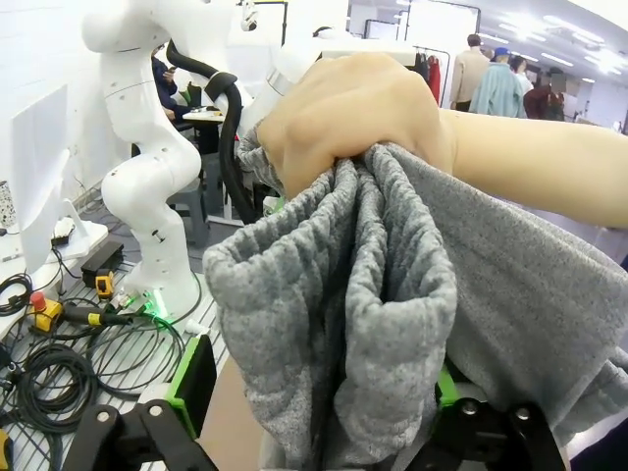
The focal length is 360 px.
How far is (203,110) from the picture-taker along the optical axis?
8.053 ft

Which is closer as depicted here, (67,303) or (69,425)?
(69,425)

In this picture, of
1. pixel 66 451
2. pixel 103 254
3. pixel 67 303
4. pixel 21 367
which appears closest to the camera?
pixel 66 451

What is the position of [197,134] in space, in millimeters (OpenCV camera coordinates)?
(-892, -827, 2513)

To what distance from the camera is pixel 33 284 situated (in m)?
0.73

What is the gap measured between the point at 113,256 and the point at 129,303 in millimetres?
205

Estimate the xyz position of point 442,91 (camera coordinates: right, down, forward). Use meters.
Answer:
(1.529, -1.828, 3.813)

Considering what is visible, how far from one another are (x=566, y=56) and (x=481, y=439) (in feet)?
21.14

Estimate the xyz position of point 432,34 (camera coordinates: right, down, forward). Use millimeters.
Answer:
(1501, -2673, 3820)

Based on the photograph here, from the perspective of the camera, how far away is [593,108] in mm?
4411

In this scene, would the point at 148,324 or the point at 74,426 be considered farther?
the point at 148,324

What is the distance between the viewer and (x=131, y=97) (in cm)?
59.9

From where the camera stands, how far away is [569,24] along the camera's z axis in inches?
146.88

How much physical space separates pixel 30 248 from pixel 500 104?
402.2 cm

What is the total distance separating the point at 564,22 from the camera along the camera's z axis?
3.75 m

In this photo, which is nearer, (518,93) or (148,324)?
(148,324)

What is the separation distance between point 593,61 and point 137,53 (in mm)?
6560

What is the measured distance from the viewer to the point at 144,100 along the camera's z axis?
0.61 m

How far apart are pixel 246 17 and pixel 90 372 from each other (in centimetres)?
247.1

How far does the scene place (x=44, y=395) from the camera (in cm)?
54.0

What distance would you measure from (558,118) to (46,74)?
4903 millimetres

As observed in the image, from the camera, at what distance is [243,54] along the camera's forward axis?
7.525 ft

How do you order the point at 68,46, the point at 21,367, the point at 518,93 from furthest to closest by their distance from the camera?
the point at 518,93 > the point at 68,46 > the point at 21,367
